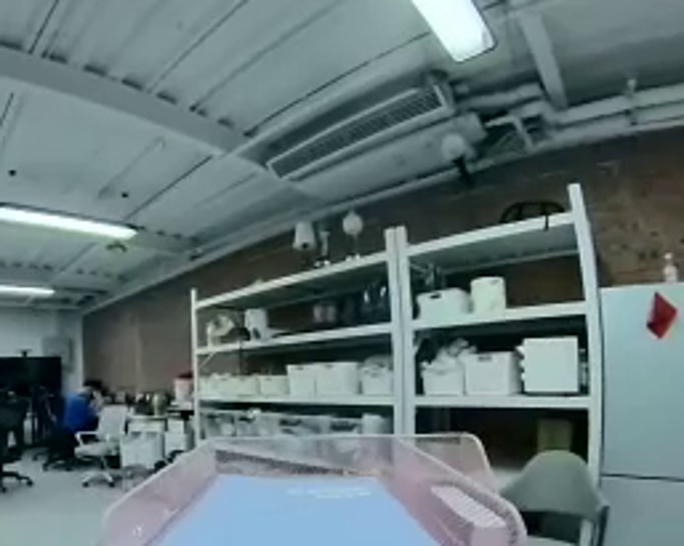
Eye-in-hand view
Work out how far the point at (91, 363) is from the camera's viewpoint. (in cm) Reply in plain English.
I'd say 584 centimeters.
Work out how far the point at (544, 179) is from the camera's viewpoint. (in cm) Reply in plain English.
I'd say 269 centimeters.
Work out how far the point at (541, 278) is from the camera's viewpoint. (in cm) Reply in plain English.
I'd say 255 centimeters.
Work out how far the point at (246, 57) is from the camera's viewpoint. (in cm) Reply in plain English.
I'd say 220 centimeters.
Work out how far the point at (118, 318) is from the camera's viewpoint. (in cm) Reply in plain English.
I'd say 559 centimeters.
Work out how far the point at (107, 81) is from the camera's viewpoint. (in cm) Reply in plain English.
I'd say 207 centimeters.
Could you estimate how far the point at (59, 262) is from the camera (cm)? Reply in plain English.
Estimated at 473 centimeters.
